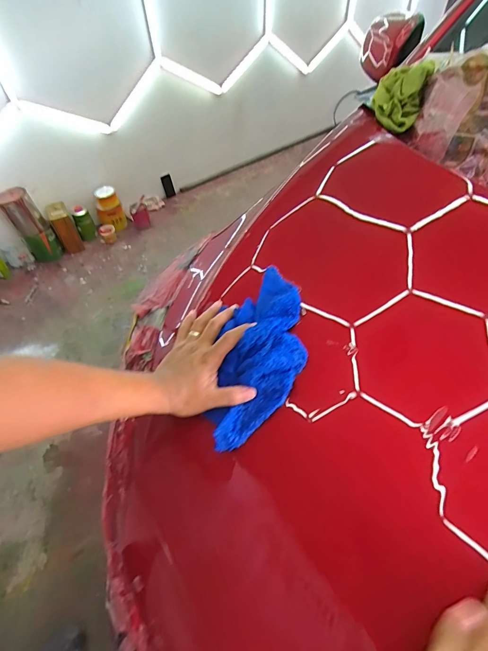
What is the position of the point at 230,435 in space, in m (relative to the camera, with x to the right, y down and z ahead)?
(-0.018, 0.142, 0.436)

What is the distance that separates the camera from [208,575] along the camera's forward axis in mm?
585

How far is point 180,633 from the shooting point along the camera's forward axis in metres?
0.517

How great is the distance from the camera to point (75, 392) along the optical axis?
0.362 meters

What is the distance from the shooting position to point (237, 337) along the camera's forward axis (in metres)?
0.474

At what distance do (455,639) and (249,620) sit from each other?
1.174 ft

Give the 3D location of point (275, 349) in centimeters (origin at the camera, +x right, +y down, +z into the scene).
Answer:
(4.2, 3.2, 45.0)

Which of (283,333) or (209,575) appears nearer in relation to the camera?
(283,333)

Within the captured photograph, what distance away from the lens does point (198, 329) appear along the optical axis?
20.32 inches

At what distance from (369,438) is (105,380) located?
128.3 cm

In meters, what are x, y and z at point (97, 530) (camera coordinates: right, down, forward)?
(-0.510, 0.711, 1.182)

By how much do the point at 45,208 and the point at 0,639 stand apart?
7.518 ft

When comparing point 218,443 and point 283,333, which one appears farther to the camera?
point 283,333

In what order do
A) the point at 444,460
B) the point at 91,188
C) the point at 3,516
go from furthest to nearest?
the point at 91,188 > the point at 444,460 > the point at 3,516

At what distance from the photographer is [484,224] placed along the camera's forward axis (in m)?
1.418

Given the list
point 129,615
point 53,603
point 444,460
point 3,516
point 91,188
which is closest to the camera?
point 129,615

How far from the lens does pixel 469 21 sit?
4.036 ft

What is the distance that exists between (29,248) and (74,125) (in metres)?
0.840

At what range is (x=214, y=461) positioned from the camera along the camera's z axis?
73.7cm

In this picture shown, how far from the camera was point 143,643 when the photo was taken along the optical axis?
453 millimetres

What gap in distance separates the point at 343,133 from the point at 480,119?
33.3cm

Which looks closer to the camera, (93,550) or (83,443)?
(93,550)

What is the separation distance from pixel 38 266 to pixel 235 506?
2.266 meters
